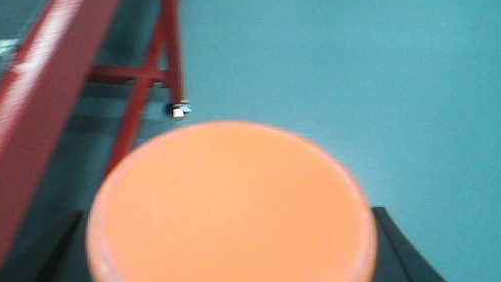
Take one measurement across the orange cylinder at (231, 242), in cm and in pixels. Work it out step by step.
Actual size ≈ 5.0 cm
Edges: (86, 242), (377, 242)
Size in the image = 377 - 86 = 291 px
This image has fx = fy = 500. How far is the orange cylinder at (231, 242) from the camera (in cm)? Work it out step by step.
Distance = focal length * actual size / size in the image = 500 * 5.0 / 291 = 8.6 cm
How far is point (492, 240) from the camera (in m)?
1.225
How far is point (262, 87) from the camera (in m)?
1.588
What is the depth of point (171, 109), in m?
1.456
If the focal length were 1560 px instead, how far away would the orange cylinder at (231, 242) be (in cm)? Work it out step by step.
Distance = focal length * actual size / size in the image = 1560 * 5.0 / 291 = 26.8 cm
